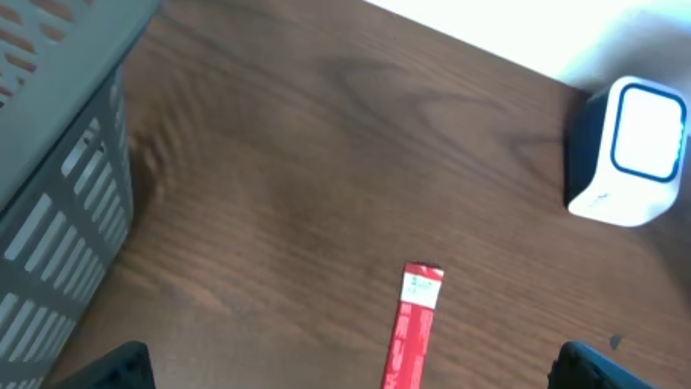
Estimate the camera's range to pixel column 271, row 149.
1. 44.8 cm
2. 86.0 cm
1
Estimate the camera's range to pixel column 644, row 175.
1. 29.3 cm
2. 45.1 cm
2
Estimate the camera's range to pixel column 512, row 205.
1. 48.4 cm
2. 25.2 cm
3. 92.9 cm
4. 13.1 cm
1
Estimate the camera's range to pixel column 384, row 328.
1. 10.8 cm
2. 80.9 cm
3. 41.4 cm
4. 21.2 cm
3
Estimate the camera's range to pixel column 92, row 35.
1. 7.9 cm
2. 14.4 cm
2
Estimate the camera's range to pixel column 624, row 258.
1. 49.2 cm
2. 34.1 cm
1
